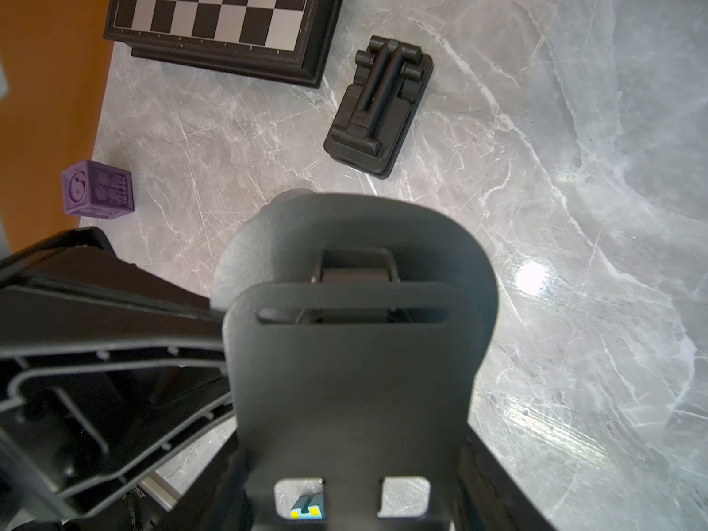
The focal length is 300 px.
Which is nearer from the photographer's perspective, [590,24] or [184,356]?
[184,356]

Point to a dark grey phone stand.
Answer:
(352, 390)

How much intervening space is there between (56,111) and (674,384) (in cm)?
79.6

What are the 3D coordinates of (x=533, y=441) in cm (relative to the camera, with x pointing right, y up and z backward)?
(15.3, -14.0, -25.7)

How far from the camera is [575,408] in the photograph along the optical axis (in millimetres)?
247

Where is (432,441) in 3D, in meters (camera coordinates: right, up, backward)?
(0.020, -0.042, -0.077)

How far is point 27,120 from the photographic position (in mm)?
432

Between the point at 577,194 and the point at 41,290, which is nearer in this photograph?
the point at 41,290

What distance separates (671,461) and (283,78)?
1.546 ft

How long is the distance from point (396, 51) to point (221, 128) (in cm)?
22.9

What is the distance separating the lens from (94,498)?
3.53 inches

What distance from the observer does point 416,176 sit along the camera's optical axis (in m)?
0.289

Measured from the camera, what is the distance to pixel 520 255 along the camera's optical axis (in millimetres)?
259

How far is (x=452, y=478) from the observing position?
80mm

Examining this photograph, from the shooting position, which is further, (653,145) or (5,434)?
(653,145)

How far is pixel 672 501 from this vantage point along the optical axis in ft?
0.742

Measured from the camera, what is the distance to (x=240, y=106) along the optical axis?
1.179 ft

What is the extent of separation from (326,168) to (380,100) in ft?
0.283
